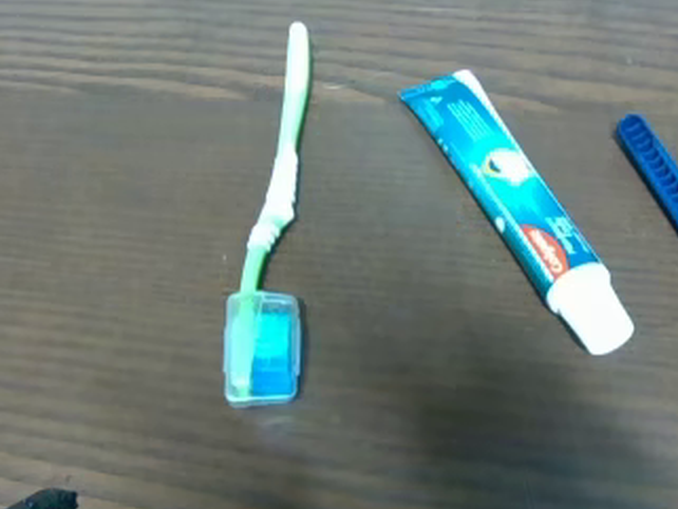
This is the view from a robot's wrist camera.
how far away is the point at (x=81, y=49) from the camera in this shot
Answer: about 33.7 centimeters
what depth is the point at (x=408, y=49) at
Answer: about 31.9 centimeters
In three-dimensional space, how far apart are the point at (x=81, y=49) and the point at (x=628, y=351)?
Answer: about 27.9 centimeters
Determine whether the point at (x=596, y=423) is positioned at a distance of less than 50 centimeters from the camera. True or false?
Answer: true
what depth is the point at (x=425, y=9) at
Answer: about 33.6 centimeters
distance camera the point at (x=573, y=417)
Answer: about 20.6 centimeters
